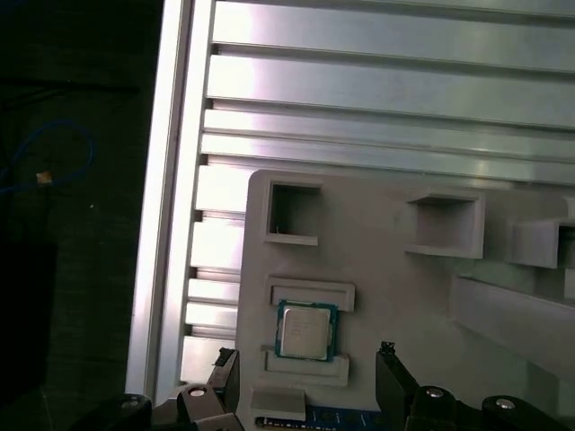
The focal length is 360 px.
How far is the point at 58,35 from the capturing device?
3.767ft

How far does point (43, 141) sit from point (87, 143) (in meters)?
0.145

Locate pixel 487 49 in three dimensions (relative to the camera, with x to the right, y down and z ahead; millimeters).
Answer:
(142, -121, 250)

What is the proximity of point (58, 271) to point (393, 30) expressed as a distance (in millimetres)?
1220

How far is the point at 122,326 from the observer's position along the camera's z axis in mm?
1111

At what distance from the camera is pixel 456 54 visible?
250 millimetres

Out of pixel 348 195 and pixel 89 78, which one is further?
pixel 89 78

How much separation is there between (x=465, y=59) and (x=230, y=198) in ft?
0.637

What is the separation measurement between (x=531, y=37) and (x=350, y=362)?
0.857 feet

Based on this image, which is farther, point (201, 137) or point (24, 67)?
point (24, 67)

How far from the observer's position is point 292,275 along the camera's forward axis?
24.0 centimetres

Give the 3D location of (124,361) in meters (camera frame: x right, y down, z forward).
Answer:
(-0.515, 0.445, 1.107)

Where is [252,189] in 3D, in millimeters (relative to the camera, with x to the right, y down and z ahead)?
(-24, -21, 245)

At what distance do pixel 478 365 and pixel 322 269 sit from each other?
4.84 inches

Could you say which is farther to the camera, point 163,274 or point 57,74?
point 57,74

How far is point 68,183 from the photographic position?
1.131 m

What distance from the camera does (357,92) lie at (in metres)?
0.251

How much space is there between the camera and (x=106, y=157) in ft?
3.716

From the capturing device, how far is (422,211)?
0.240 meters

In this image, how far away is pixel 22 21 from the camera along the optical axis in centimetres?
115.1

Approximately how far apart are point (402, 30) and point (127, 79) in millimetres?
1117
